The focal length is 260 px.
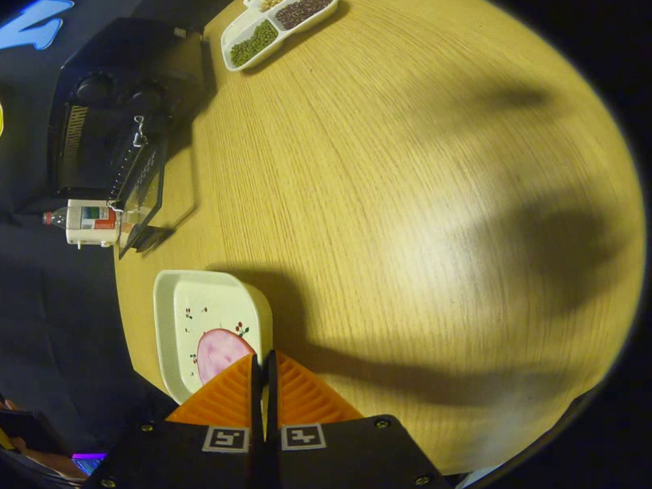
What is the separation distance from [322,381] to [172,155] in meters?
0.38

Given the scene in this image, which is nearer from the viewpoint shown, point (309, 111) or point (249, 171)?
point (309, 111)

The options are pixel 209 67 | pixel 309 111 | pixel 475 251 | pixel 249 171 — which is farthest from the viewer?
pixel 209 67

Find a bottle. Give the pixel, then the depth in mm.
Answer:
(89, 224), 401 mm

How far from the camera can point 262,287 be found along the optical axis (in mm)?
191

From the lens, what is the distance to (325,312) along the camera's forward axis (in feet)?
0.52

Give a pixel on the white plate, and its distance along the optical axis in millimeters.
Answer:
(209, 317), 180 millimeters

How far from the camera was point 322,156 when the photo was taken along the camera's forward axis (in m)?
0.16

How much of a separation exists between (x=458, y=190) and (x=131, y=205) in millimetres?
416

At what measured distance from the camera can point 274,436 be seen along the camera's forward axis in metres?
0.06

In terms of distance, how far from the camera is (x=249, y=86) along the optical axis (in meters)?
0.20

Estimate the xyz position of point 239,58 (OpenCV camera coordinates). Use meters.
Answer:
(-0.073, -0.227, 0.196)

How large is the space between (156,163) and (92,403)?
1404mm

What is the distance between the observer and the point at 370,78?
0.437ft

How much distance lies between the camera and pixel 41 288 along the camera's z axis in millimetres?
664

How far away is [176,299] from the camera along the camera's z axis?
0.702ft

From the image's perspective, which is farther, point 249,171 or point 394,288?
point 249,171

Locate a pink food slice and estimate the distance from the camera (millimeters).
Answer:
(220,354), 160 millimeters

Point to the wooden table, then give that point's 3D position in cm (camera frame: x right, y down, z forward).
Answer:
[386,196], at (3.3, -2.9, 13.5)

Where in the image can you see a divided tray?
[277, 24]

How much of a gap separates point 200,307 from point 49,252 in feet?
4.21

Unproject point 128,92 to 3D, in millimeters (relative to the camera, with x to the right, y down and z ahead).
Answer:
(-197, -197, 170)
